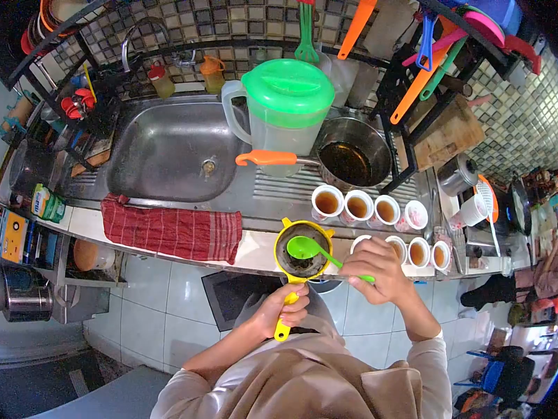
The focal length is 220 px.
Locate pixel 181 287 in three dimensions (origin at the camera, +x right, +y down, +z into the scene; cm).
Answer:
(-63.8, 50.9, 124.1)

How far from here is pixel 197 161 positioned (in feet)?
2.256

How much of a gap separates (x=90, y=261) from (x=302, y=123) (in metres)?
1.384

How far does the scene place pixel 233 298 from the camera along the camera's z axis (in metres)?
1.250

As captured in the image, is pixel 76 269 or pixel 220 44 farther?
pixel 76 269

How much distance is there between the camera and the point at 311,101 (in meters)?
0.327

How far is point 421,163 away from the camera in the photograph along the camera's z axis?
40.8 cm

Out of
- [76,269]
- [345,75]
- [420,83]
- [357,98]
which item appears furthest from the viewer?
[76,269]

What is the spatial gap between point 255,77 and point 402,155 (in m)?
0.388

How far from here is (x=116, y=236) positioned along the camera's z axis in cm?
45.8

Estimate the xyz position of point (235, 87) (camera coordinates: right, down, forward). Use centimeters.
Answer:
(-7.3, -21.2, 32.3)

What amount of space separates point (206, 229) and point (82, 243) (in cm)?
120.2

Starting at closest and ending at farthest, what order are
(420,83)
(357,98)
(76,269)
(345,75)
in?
(420,83) → (345,75) → (357,98) → (76,269)

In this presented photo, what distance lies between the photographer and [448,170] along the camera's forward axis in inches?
21.00

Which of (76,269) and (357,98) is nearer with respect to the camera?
(357,98)

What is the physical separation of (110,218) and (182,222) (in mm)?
235

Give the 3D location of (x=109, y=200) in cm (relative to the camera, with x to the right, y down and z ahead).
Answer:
(-47.9, -2.9, 47.0)

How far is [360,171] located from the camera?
559 millimetres

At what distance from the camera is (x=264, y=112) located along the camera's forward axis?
368 millimetres

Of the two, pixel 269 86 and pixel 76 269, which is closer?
pixel 269 86

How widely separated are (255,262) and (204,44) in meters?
0.666

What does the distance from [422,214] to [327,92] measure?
1.201ft

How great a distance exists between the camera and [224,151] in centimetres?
70.4
